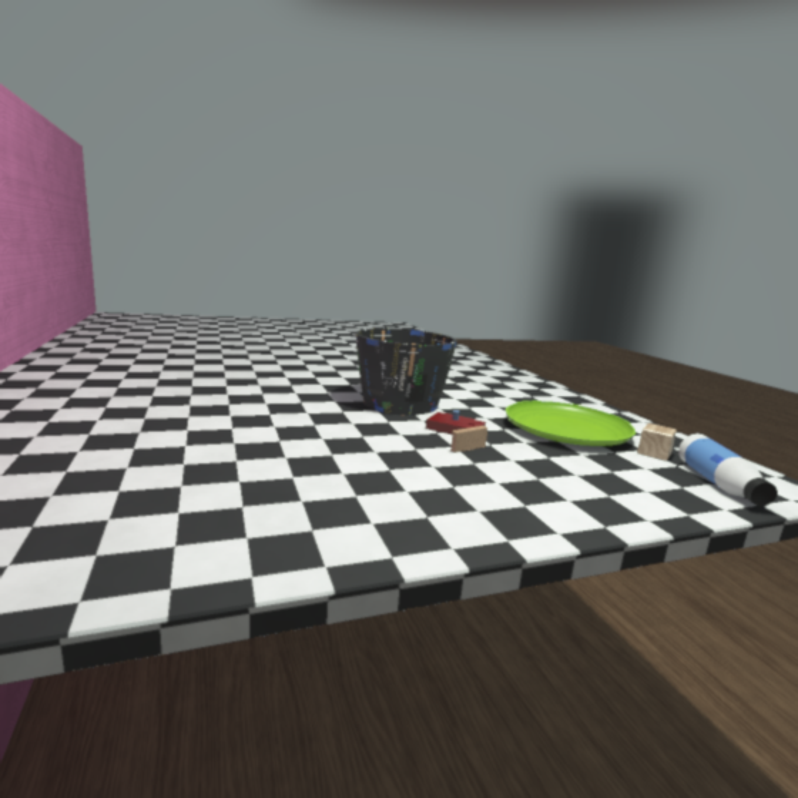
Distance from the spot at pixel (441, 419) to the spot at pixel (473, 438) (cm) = 8.3
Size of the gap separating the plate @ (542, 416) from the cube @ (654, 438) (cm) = 1.2
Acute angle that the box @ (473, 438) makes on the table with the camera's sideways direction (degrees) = 35
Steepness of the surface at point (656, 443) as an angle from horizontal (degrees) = 90
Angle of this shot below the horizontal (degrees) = 16
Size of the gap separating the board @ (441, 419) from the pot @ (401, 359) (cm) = 3.2
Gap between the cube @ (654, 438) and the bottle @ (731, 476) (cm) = 1.1
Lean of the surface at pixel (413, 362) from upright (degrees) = 8
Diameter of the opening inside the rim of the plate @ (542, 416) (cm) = 19.1
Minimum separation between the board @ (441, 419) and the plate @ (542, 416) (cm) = 4.3
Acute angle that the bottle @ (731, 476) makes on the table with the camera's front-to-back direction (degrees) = 1
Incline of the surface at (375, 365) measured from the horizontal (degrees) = 81
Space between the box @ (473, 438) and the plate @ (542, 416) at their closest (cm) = 8.1
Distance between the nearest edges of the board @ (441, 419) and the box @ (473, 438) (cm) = 1.7
